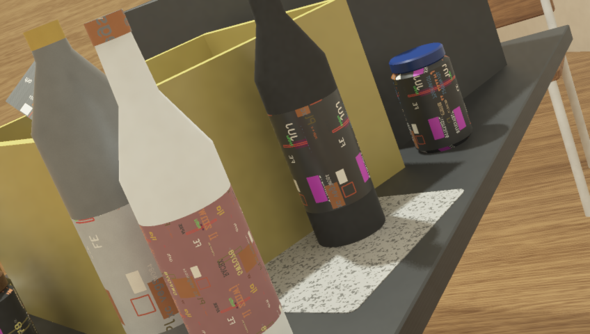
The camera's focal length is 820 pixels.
The image puts the surface at column 178, row 322 at a depth of 697 millimeters.
The camera sees the bottle at pixel column 184, row 200 at a depth of 589 millimeters.
Between the surface at column 338, row 132 and the jar at pixel column 431, row 98, the one that lies farther from the camera is the jar at pixel column 431, row 98.
Taking depth into account, the surface at column 206, row 303 and the jar at pixel column 431, row 98 are 471 millimeters apart.
